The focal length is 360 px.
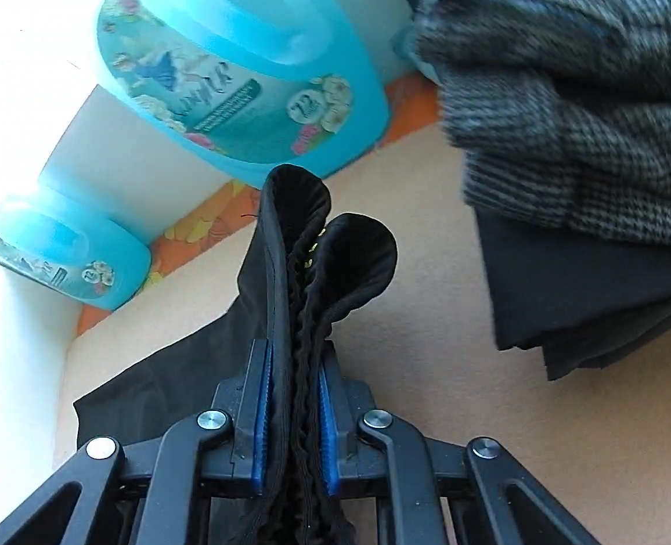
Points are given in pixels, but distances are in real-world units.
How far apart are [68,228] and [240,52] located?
0.302 meters

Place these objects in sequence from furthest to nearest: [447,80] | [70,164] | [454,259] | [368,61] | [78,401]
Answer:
[78,401] → [70,164] → [368,61] → [454,259] → [447,80]

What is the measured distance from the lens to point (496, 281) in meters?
0.106

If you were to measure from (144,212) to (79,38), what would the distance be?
2.836 feet

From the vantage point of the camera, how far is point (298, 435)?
0.085 m

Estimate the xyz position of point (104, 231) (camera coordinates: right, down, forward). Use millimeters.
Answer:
(-274, -48, 359)

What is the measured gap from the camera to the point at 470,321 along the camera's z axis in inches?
6.74

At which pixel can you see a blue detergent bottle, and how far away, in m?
[239, 68], 0.189 m

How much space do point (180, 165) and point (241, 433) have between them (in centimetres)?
33.3

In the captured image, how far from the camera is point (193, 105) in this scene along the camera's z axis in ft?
0.681

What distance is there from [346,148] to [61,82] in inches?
39.18

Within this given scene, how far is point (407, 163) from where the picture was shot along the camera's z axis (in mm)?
235

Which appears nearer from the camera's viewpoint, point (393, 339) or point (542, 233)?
point (542, 233)

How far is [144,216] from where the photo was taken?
39.4 cm

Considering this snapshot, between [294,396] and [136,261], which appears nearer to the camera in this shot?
[294,396]

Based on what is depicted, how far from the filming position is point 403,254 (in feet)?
0.686

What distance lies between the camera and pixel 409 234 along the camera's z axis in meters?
0.212

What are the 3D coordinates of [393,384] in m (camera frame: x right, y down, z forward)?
(0.032, 0.059, 0.181)
